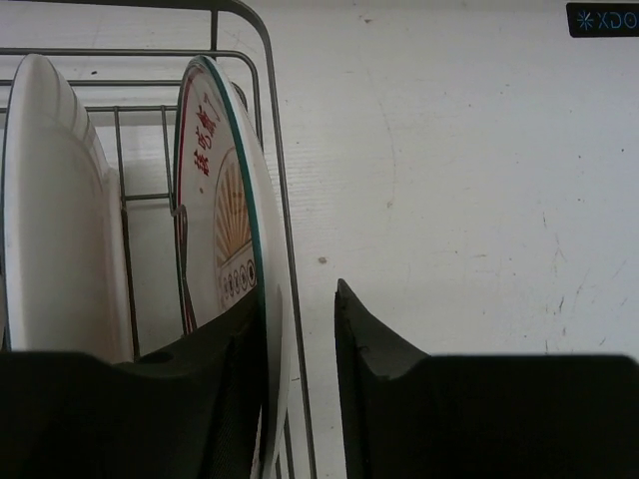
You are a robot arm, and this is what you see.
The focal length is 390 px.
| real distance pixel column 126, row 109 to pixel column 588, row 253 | 42.3cm |
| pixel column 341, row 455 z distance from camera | 31.4cm |
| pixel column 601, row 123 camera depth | 38.0cm |
